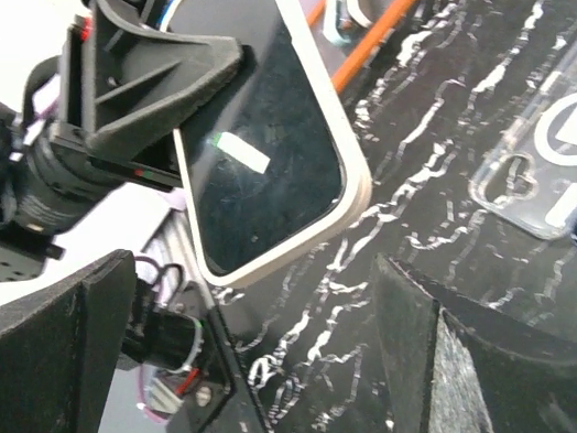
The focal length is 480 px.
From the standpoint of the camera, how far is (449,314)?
0.092m

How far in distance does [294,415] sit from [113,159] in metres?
0.274

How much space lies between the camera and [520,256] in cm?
30.8

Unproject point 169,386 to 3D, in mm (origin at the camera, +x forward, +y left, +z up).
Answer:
(551, 138, -196)

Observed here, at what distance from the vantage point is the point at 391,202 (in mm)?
416

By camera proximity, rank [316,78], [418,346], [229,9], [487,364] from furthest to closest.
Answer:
[229,9] → [316,78] → [418,346] → [487,364]

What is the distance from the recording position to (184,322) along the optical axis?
1.743ft

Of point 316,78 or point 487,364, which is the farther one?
point 316,78

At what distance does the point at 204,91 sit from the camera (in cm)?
19.5

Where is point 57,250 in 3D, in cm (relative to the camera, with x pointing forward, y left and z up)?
(33.4, 16.4, -2.4)

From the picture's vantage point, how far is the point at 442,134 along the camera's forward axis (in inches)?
15.90

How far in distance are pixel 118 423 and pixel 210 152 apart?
22.12 inches

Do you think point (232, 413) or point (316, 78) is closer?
point (316, 78)

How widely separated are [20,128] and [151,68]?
10.6cm

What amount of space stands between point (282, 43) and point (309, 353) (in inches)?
11.79

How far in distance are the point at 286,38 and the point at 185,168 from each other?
69 mm

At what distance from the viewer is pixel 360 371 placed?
36.4cm

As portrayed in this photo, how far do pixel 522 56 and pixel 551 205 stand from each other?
5.41 inches

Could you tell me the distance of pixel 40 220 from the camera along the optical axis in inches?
11.63

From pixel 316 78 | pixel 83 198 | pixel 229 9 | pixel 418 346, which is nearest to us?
pixel 418 346

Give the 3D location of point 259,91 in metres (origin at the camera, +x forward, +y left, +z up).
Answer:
(0.179, 0.011, 0.047)

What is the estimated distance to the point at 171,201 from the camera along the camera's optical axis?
0.775m

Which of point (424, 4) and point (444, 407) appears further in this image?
point (424, 4)
